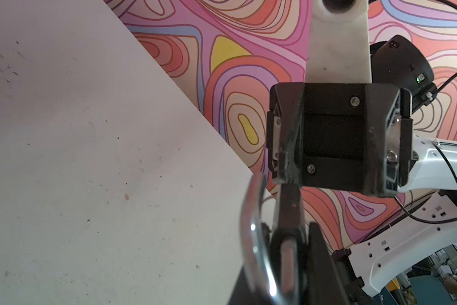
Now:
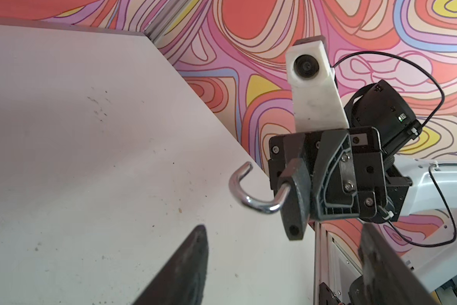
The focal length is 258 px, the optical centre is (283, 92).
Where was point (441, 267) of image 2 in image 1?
[417, 247]
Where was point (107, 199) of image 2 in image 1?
[16, 190]
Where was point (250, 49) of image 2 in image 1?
[217, 5]
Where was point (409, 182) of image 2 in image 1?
moved
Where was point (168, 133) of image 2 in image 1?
[111, 100]
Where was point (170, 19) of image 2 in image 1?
out of view
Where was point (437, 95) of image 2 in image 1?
hidden
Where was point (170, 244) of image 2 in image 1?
[112, 240]
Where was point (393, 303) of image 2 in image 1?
on the gripper
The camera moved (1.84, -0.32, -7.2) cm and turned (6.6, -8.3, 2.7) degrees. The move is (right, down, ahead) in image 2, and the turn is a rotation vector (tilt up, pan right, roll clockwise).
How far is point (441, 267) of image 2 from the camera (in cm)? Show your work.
Same point in image 1: (417, 247)
Lens distortion: small, but non-square pixels can throw off triangulation
Estimated depth ≈ 40.9 cm
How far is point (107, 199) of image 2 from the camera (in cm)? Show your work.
Same point in image 1: (16, 190)
Lens distortion: small, but non-square pixels can throw off triangulation
Estimated depth ≈ 34.4 cm
